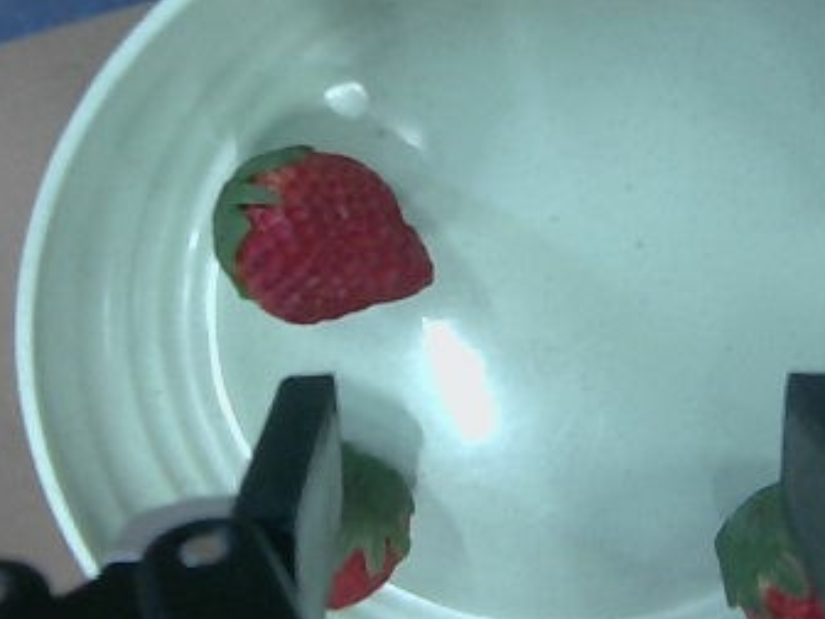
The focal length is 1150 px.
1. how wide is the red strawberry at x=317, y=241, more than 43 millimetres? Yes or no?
no
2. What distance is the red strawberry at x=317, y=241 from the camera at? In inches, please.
7.5 inches, roughly.
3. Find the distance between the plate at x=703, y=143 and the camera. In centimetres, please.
I'd estimate 21.0 centimetres.
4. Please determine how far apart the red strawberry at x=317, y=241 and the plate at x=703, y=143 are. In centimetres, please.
The distance is about 7.2 centimetres.
